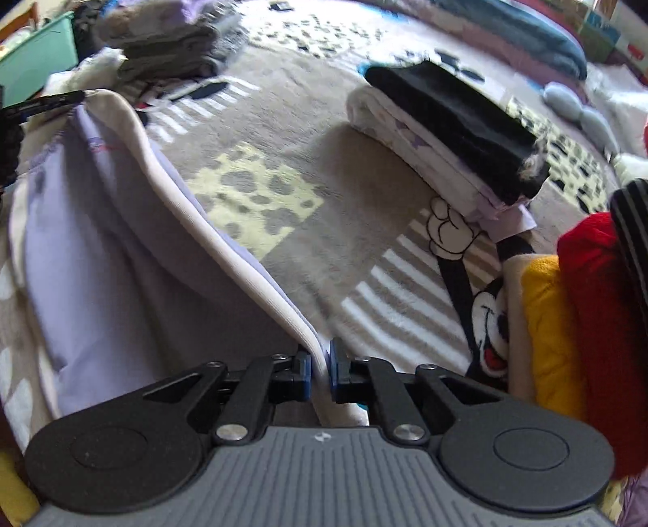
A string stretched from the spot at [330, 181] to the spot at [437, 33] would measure 77.6 cm.
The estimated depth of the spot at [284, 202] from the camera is 29.8 cm.
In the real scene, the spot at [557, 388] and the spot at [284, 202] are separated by 29.6 cm, point to point.
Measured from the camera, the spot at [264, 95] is 38.1 cm away.
